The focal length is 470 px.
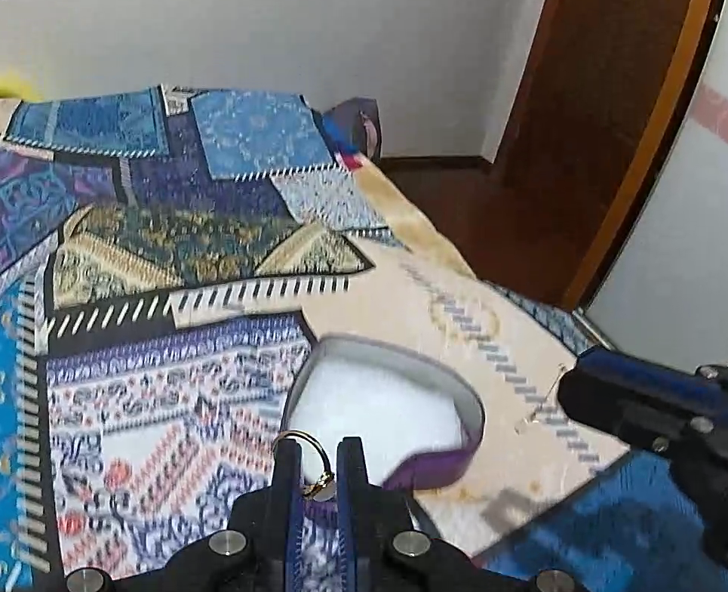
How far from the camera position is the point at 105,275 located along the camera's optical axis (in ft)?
0.897

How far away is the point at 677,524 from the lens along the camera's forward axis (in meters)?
0.195

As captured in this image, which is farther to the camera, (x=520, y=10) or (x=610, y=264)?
(x=520, y=10)

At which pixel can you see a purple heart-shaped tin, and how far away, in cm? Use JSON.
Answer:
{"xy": [441, 462], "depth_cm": 20.4}

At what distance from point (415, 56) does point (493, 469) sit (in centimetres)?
174.3

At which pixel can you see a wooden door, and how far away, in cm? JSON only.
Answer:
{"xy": [609, 61], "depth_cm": 148.2}

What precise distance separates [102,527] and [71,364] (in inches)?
4.13

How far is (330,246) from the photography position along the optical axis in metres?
0.371

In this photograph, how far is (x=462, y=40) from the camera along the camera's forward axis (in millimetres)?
1687

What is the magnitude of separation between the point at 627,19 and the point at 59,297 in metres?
1.978

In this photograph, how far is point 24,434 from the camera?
0.184 m

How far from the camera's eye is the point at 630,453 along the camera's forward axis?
234mm

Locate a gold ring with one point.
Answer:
(311,462)

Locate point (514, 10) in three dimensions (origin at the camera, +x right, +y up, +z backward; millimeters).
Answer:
(686, 1266, -1693)

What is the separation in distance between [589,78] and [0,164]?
193.1 centimetres

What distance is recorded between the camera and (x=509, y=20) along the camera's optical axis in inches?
67.88

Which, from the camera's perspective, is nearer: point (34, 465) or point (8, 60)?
point (34, 465)

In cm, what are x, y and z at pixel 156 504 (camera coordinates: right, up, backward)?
(-9.6, -9.7, -18.6)

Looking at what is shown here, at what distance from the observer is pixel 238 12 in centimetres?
117.9

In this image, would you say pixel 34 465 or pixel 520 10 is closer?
pixel 34 465

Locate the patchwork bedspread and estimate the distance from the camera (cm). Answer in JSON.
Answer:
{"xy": [170, 272], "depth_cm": 29.2}
